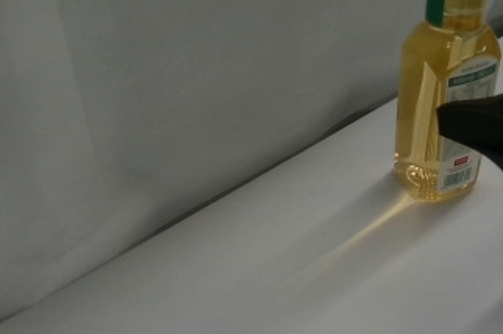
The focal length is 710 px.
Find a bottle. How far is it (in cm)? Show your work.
Position in the image: (450, 50)
Opposite edges: (400, 82), (492, 90)
Apparent span = sqrt((492 - 400)^2 + (90 - 82)^2) = 92 px
Actual span: about 6.3 cm
Distance from the camera = focal length * actual span / apparent span = 710 * 6.3 / 92 = 48.6 cm
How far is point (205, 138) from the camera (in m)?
0.535
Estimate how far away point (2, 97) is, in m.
0.403
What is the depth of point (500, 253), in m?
0.497
